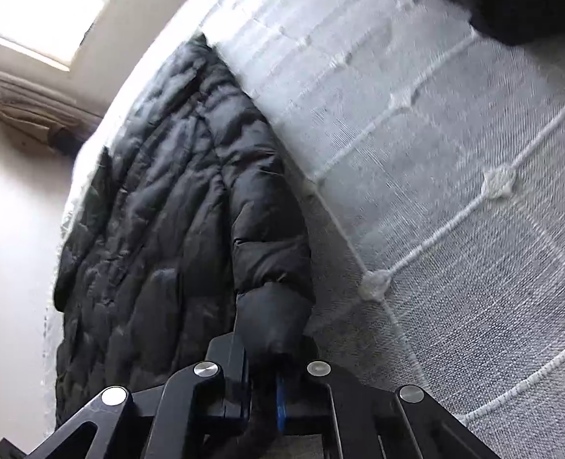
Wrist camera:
Query: Determine whether pixel column 292, row 360 is positioned at a distance of less than 4.2 centimetres from the camera. (yes/no)
Result: No
Query: Judge whether pixel column 36, row 269 lies more than 300 centimetres away from the camera. (yes/no)
Result: No
Query: How far back from the lens is pixel column 470, row 66? Answer in cm.
Result: Depth: 11.7 centimetres.
Query: Out of pixel column 123, row 54 and pixel column 381, row 327, which is closer in?
Result: It's pixel column 381, row 327.
Query: Please tell me the depth of pixel column 181, row 269 as seen from the camera. Answer in cm.
Result: It's about 18.1 centimetres away.
Query: Pixel column 181, row 269 is how far from pixel column 292, row 360? Answer in cm.
Result: It's about 11.7 centimetres.
Query: Work out how far pixel column 505, row 285 is from pixel column 123, row 54. Answer in cm.
Result: Best guess: 274.4 centimetres.
Query: Pixel column 505, row 285 is how far from the camera? Answer in cm.
Result: Maybe 8.7 centimetres.
